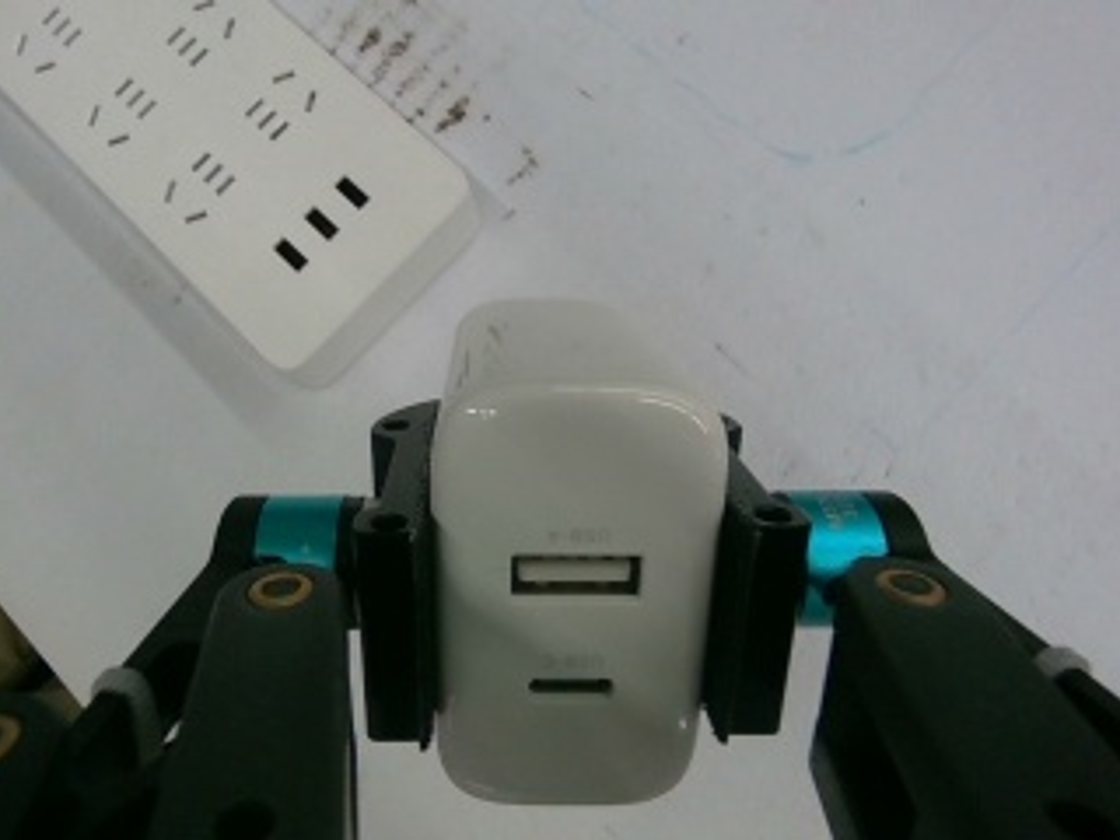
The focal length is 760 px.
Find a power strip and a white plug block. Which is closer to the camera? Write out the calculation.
Power strip: at (292, 194), depth ≈ 24.7 cm
White plug block: at (579, 442), depth ≈ 7.6 cm
Compare the depths: 7.6 < 24.7
Closer to the camera: white plug block
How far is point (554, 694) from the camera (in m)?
0.09
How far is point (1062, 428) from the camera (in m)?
0.23
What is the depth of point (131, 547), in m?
0.27
